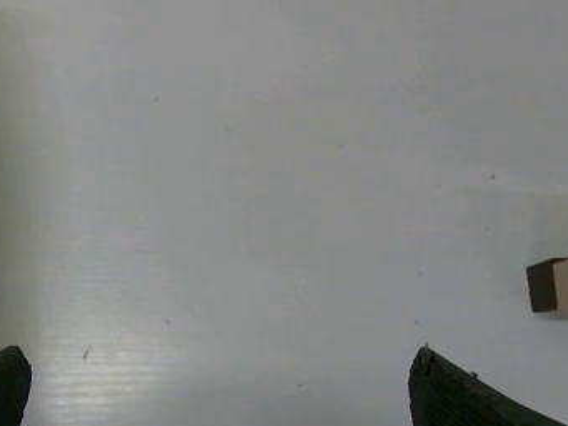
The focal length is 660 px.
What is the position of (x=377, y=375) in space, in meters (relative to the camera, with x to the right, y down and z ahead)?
(0.056, 0.098, 0.391)

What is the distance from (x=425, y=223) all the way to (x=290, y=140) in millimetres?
101

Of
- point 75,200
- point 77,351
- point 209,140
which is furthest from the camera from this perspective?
point 209,140

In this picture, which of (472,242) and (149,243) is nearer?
(149,243)

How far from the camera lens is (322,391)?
383 mm

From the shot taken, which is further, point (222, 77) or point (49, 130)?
point (222, 77)

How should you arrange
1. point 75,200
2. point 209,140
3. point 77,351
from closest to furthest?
point 77,351 < point 75,200 < point 209,140

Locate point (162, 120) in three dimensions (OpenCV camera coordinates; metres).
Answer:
(-0.076, -0.057, 0.413)

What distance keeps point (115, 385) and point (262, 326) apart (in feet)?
0.30

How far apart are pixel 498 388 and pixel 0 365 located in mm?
342

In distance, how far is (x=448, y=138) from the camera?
44.4cm

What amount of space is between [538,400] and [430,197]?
0.471ft

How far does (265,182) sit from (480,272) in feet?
0.48

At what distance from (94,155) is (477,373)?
27.1 centimetres

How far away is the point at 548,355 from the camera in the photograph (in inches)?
16.30

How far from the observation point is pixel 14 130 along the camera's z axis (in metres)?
0.39

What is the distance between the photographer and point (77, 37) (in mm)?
419

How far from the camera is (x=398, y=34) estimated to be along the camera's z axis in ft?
1.51

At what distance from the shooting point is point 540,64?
1.550ft

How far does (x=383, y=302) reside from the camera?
15.94 inches

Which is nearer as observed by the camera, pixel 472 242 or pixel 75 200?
pixel 75 200

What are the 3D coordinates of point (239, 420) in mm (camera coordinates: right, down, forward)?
(-26, 121, 370)

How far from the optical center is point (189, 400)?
368 millimetres
